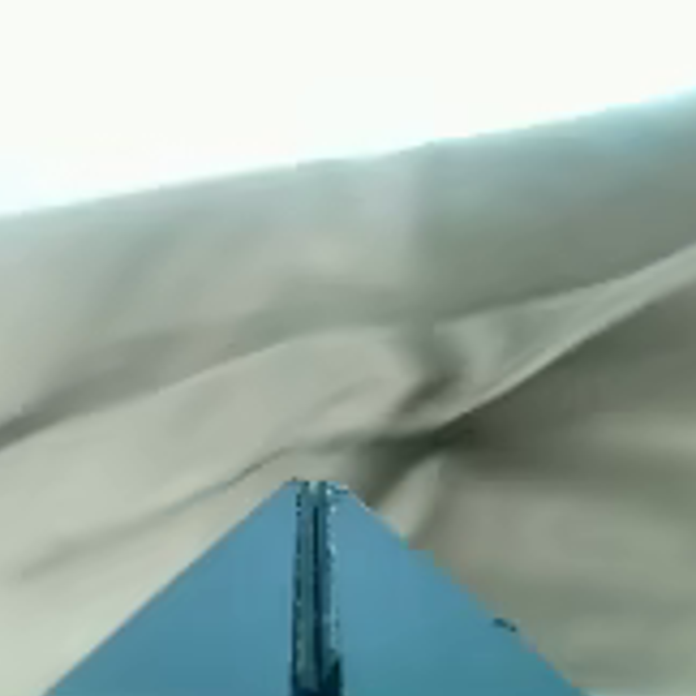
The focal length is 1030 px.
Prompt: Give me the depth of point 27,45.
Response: The distance between the lens and point 27,45 is 9.8 inches.

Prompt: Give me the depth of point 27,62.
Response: The distance between the lens and point 27,62 is 9.8 inches.

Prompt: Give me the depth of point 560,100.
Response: The distance between the lens and point 560,100 is 16.0 inches.

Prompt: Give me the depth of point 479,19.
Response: The distance between the lens and point 479,19 is 14.4 inches.

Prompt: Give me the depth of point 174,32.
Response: The distance between the lens and point 174,32 is 10.9 inches.

